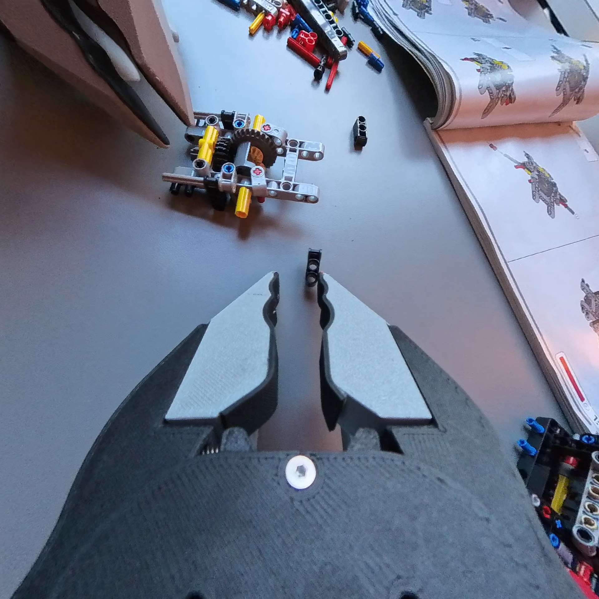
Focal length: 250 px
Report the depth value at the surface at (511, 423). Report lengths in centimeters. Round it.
16 centimeters
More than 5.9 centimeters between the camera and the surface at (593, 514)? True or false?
true
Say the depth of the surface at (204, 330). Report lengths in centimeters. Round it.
9 centimeters
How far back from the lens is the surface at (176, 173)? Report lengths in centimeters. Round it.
15 centimeters
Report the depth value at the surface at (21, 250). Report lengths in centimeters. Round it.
13 centimeters
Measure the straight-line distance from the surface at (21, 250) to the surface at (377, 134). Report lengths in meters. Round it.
0.25 meters
